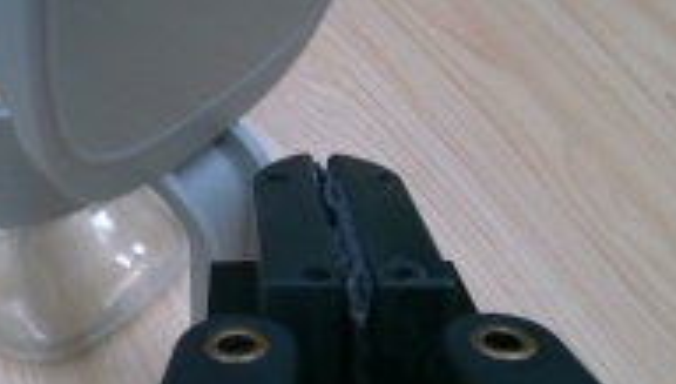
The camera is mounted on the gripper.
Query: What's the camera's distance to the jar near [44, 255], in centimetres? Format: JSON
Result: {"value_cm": 21.9}
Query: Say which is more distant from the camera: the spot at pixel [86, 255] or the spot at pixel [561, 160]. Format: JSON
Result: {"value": "spot at pixel [561, 160]"}
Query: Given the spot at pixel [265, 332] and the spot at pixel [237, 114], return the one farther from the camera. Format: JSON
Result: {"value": "spot at pixel [237, 114]"}
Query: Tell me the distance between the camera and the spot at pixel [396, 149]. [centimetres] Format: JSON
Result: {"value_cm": 28.1}
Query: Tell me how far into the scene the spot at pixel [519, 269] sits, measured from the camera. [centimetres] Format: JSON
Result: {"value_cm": 26.0}
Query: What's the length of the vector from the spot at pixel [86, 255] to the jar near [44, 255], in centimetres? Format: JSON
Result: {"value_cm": 1.2}
